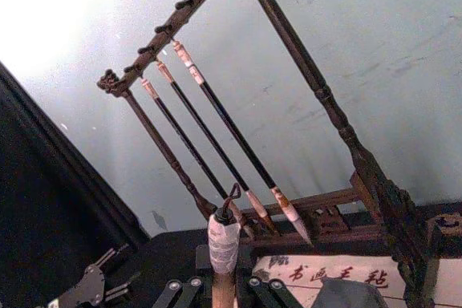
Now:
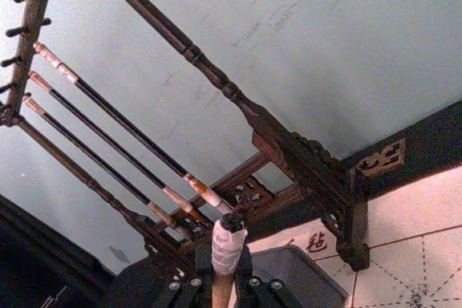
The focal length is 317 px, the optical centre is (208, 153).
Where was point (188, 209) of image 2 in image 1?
[263, 215]
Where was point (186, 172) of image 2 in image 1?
[274, 185]
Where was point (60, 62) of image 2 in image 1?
[192, 64]
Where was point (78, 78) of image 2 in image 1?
[204, 80]
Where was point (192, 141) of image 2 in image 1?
[270, 147]
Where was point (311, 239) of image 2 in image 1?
[371, 274]
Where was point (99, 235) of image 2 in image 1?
[147, 199]
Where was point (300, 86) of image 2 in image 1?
[398, 130]
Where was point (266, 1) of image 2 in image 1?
[394, 47]
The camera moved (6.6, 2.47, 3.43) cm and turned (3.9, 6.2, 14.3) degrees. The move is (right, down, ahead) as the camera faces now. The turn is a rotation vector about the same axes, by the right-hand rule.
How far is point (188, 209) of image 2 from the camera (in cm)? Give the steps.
Same point in image 1: (263, 215)
Lens distortion: small
Without the rotation = (263, 215) rotated by (-3.9, -6.2, -14.3) degrees = (245, 225)
Parallax in x = 245 − 188 = 57 px
Pixels from centre = 245 − 208 = 37 px
Depth = (focal length × move right − pixels from centre × move ahead) ÷ parallax = (317 × 6.6 − 37 × 3.43) ÷ 57 = (2092.2 − 126.91) ÷ 57 = 1965.29 ÷ 57 = 34.5 cm
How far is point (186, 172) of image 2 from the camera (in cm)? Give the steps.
Same point in image 1: (274, 185)
Lens distortion: small
Without the rotation = (274, 185) rotated by (-3.9, -6.2, -14.3) degrees = (248, 193)
Parallax in x = 248 − 186 = 62 px
Pixels from centre = 248 − 208 = 40 px
Depth = (focal length × move right − pixels from centre × move ahead) ÷ parallax = (317 × 6.6 − 40 × 3.43) ÷ 62 = (2092.2 − 137.2) ÷ 62 = 1955 ÷ 62 = 31.5 cm
